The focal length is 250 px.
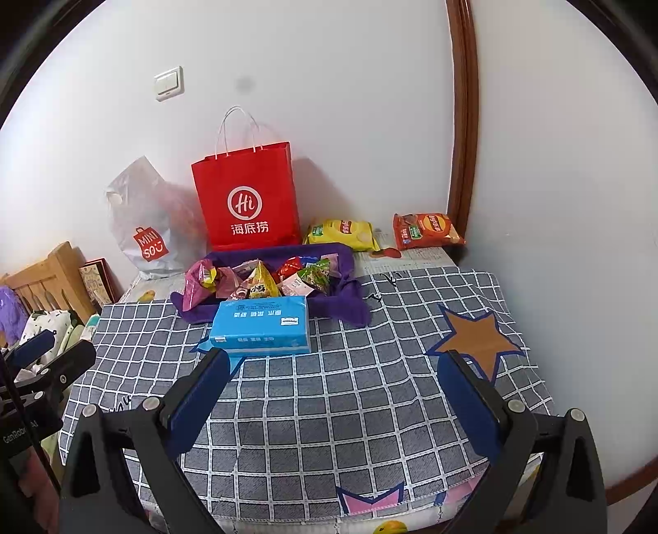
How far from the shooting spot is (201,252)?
1.973ft

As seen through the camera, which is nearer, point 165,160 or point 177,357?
point 177,357

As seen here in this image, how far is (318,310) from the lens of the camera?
450 millimetres

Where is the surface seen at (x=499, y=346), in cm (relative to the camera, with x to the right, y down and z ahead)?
(28.6, 11.6, 36.1)

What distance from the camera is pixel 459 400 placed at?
0.08 m

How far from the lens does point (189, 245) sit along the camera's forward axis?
1.862 ft

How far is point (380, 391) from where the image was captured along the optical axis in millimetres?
329

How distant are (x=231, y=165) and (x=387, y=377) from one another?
1.690 ft

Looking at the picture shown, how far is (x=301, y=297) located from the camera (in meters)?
0.42

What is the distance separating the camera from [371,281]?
52.4 cm

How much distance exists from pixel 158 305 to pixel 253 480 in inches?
17.01

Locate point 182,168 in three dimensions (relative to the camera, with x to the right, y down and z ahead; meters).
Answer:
(-0.424, -0.311, 0.567)

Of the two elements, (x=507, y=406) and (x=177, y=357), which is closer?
(x=507, y=406)

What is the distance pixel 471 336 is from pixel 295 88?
2.214 ft

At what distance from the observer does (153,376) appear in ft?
1.11

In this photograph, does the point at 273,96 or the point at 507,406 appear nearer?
the point at 507,406

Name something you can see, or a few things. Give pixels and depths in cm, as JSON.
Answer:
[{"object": "yellow chip bag", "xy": [341, 233], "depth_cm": 63.4}, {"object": "red paper bag", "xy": [246, 201], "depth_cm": 53.8}, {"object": "blue tissue pack", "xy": [263, 326], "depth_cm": 36.6}, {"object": "orange chip bag", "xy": [425, 230], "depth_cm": 64.7}, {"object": "white plastic bag", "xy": [144, 222], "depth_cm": 47.0}, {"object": "purple cloth-lined tray", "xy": [349, 263], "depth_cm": 54.2}]

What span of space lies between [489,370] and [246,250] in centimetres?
57.8
